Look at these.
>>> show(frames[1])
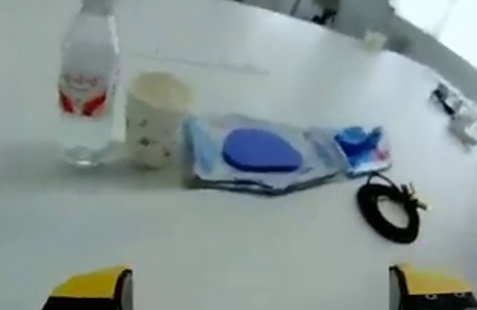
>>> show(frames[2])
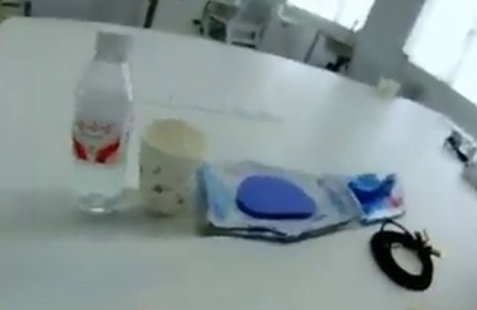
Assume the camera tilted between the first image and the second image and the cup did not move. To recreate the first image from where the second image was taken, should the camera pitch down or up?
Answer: down
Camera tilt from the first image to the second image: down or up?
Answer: up
